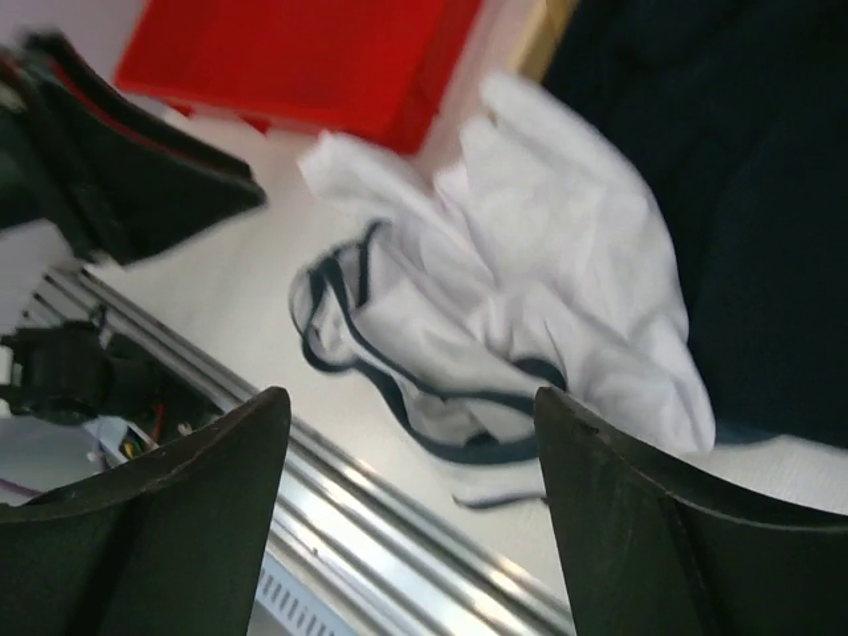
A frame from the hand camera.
To line up with the gripper, the white cloth near (539, 231) must be moved to the left in this image.
Since the dark navy cloth near (720, 96) won't move, the white cloth near (539, 231) must go to the right in the image to meet it.
Toward the white cloth near (539, 231), the dark navy cloth near (720, 96) must move in the image in this vertical direction: down.
